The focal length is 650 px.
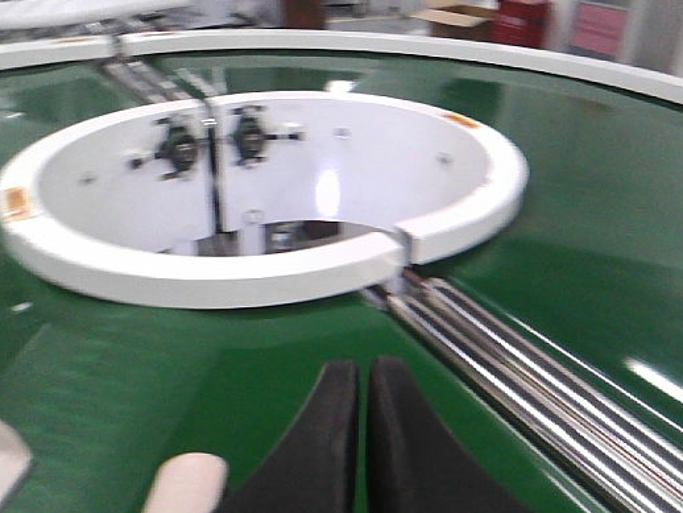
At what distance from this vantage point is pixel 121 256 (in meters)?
0.61

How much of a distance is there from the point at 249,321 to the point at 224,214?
0.58 meters

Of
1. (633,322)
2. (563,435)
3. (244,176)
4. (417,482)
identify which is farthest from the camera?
(244,176)

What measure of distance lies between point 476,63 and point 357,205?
1.907 ft

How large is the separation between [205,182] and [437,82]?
55.2cm

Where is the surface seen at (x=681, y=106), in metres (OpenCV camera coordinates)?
(0.648, -0.287, 1.234)

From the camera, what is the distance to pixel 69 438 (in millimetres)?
474

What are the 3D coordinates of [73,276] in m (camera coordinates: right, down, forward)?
(-0.244, 0.018, 0.609)

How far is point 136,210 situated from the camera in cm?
99.4

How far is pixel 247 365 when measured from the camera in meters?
0.53

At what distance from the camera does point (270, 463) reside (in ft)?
0.29

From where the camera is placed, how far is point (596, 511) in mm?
415

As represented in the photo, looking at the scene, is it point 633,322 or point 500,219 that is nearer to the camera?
point 633,322

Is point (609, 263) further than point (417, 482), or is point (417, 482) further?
point (609, 263)

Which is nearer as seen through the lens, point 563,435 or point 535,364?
point 563,435

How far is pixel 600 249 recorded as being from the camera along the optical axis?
28.11 inches

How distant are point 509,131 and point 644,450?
711 millimetres

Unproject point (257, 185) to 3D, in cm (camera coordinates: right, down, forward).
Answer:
(-14.3, -12.2, 112.6)

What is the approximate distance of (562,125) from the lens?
3.623ft

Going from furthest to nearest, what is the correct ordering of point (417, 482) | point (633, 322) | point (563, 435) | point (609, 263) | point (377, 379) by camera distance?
point (609, 263), point (633, 322), point (563, 435), point (377, 379), point (417, 482)

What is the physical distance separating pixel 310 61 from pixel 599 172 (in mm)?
781

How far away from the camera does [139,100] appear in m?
1.19

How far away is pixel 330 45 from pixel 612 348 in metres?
1.18
